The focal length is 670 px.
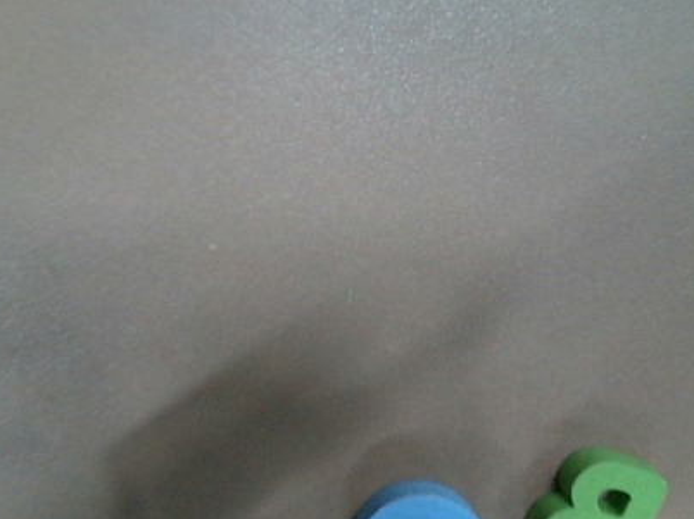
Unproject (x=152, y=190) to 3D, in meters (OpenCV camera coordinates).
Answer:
(-0.040, -0.014, 0.141)

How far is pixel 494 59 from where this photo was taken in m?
0.142

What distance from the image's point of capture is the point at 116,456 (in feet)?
0.486

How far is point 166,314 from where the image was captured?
0.474 ft

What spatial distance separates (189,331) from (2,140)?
0.054 metres

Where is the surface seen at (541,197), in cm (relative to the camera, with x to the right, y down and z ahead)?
(4.2, -1.3, 14.6)

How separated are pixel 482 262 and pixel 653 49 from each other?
0.186 feet

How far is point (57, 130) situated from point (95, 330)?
4.2 cm

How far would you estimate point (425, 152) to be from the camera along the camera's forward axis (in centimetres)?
14.3

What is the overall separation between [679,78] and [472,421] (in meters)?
0.087

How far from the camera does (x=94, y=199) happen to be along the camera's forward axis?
140mm

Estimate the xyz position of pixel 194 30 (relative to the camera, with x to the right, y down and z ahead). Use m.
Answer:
(-0.030, -0.046, 0.137)

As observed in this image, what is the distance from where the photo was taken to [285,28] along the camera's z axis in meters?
0.138

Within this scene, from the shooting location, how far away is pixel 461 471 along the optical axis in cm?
15.4

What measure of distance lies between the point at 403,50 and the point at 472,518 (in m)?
0.103

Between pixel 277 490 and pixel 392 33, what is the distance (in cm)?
10.3

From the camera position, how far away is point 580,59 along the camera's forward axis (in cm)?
14.3

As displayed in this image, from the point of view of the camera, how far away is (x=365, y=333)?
14.8cm
